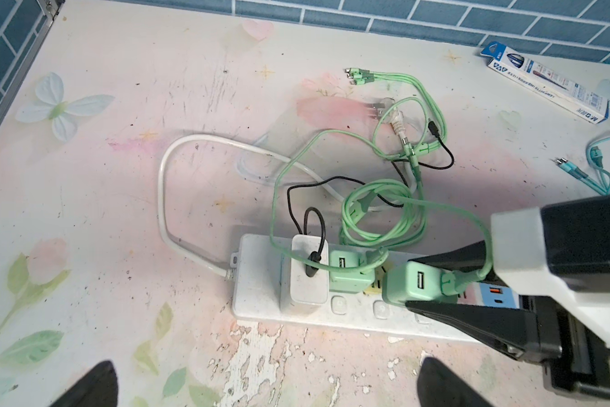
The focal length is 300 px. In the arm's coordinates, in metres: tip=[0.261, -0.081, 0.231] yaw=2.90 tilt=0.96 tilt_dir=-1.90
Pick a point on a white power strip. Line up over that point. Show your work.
White power strip: pixel (350, 311)
Spot straight below the gripper: (231, 372)
Offset right in the image ≈ 0.112 m
Offset up in the image ≈ 0.047 m
Image right, in the arm's axes = (cos(yaw), sin(yaw)) = (cos(2.90), sin(2.90)) = (-0.971, 0.239)
Image up, in the arm's axes = (-sin(yaw), cos(yaw)) = (-0.239, -0.971)
Move = offset right * image right + offset up * image up = 0.112 * (-0.971, 0.239) + 0.047 * (-0.239, -0.971) = (-0.120, -0.019) m
Target = tip + move = (0.261, -0.081) + (-0.120, -0.019) = (0.141, -0.100) m
Distance to move = sqrt((-0.120)^2 + (-0.019)^2) = 0.121 m
Lined up to begin with (within 0.02 m)? 0.121 >= 0.02, so no
